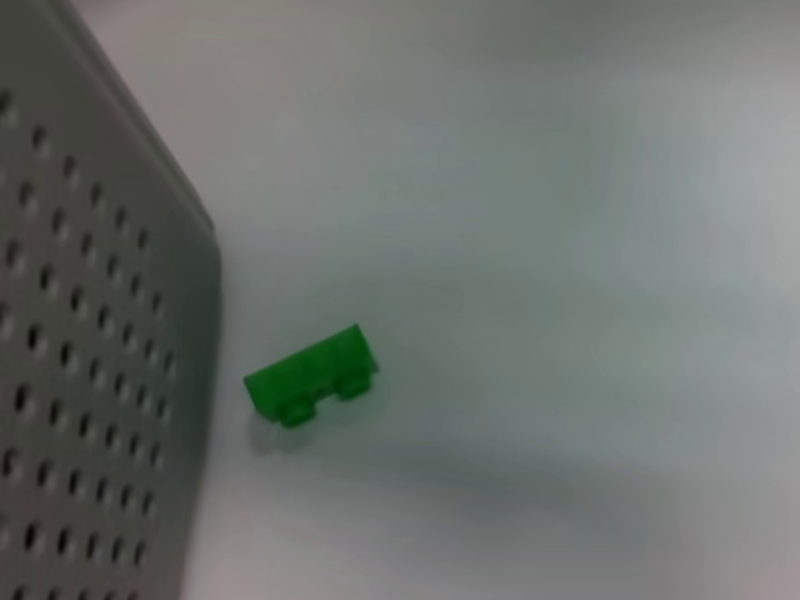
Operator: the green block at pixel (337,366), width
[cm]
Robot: I'd put it at 1.4 centimetres.
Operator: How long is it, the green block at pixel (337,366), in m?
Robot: Probably 0.031 metres.
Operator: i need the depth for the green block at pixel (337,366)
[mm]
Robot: Estimated at 215 millimetres.
